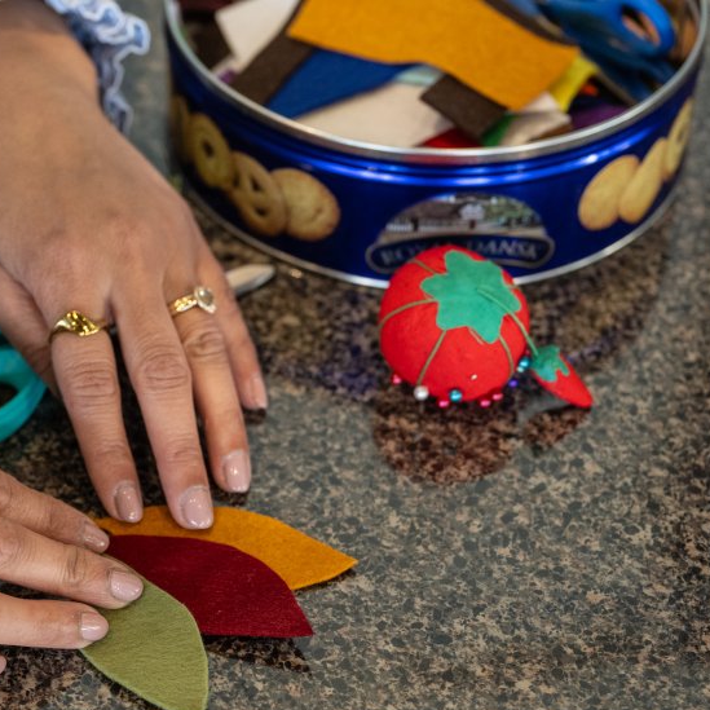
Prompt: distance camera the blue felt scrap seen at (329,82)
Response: 0.652 metres

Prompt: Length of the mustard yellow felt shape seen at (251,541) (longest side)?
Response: 0.077 metres

